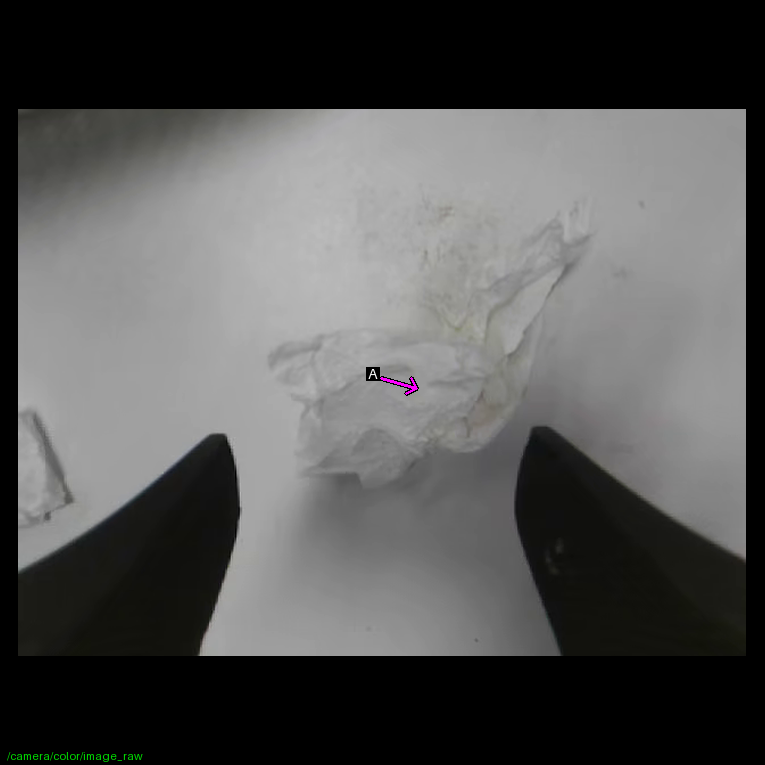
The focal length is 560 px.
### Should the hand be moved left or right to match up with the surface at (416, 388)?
right

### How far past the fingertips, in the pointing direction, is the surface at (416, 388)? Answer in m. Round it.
0.06

